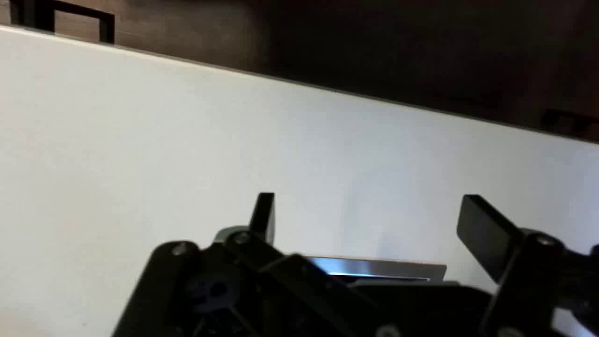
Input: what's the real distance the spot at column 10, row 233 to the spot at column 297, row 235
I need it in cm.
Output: Around 22.5 centimeters, point to point.
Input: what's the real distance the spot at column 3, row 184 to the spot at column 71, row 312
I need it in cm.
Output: Around 12.3 centimeters, point to point.
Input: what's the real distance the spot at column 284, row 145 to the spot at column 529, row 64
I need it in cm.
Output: Around 83.6 centimeters, point to point.
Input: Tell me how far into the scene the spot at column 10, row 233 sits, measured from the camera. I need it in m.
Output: Its depth is about 0.262 meters.
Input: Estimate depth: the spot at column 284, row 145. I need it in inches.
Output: It's about 11.2 inches away.
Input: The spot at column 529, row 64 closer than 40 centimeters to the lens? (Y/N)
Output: N
